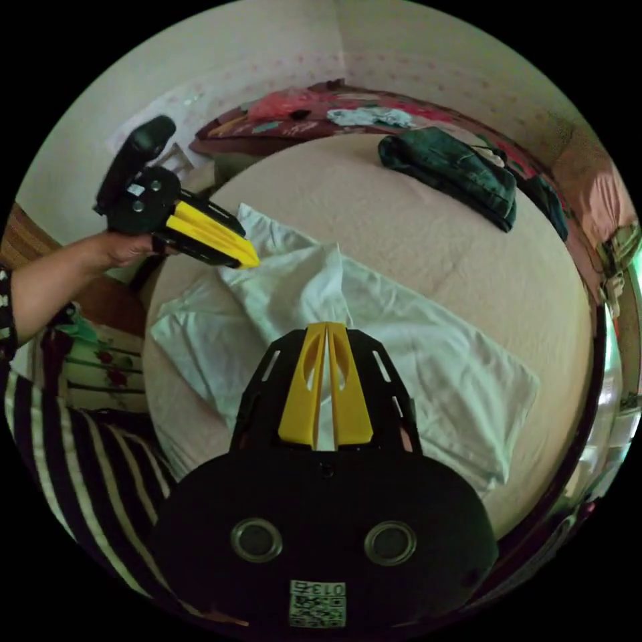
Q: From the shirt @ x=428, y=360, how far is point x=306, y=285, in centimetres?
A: 14.9 centimetres
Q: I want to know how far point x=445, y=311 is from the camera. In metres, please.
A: 0.178 metres
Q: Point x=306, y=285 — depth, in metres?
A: 0.202 metres
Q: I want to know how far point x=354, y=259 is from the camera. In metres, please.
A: 0.210 metres
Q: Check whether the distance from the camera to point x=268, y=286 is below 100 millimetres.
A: no
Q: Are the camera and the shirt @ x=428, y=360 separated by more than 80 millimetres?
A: yes
